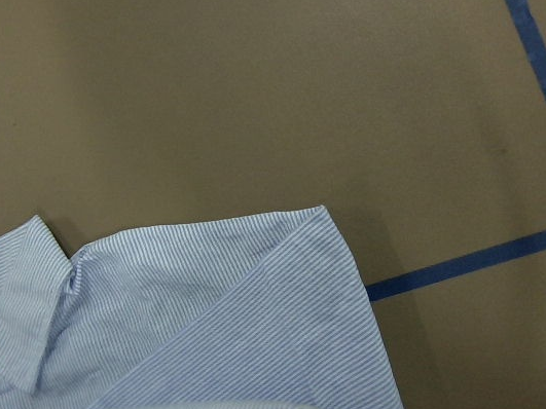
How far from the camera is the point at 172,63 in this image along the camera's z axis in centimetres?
29.8

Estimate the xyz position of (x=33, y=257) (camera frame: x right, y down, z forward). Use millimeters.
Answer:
(-159, 35, 310)

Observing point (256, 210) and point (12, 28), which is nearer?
point (256, 210)

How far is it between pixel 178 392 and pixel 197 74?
20.0cm

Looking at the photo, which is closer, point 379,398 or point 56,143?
point 379,398

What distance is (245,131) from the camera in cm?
28.9

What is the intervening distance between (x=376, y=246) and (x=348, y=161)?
51 mm

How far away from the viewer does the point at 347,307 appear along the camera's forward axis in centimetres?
27.0

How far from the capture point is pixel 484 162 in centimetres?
26.5

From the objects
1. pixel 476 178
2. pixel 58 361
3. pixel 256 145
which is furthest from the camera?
pixel 58 361

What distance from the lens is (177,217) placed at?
0.988 feet

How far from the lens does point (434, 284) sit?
27.3 cm

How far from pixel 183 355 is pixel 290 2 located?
22.7 cm

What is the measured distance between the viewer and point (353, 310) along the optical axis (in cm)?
26.9

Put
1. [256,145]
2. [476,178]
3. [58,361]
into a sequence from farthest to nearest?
[58,361] > [256,145] > [476,178]

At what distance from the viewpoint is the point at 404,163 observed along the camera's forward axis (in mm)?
273

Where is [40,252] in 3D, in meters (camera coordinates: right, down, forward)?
(-0.153, 0.032, 0.309)

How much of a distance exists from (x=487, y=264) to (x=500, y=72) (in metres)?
0.105

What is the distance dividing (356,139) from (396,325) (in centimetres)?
10.9

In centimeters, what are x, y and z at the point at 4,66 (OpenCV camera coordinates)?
(-18.8, -9.7, 32.3)

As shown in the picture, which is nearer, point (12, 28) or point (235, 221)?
point (235, 221)

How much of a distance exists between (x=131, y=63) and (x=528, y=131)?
0.786 feet

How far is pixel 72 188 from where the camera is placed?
0.315 metres
